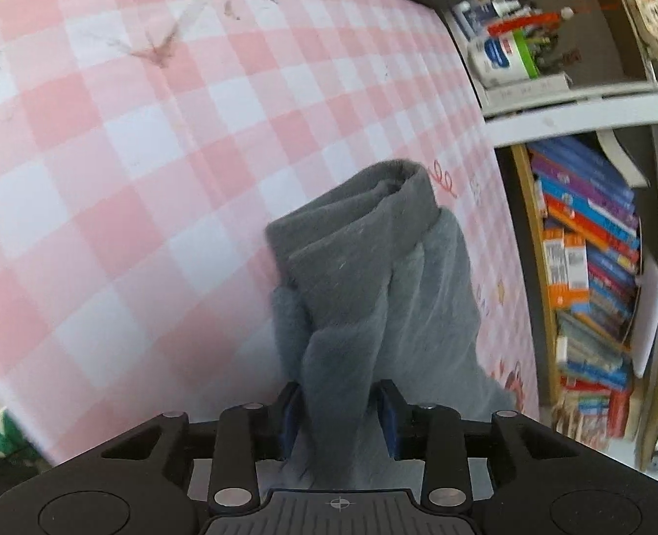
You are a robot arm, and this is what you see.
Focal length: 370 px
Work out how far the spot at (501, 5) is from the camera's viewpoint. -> 18.8in
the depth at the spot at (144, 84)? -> 4.6in
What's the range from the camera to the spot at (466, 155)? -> 15.4in
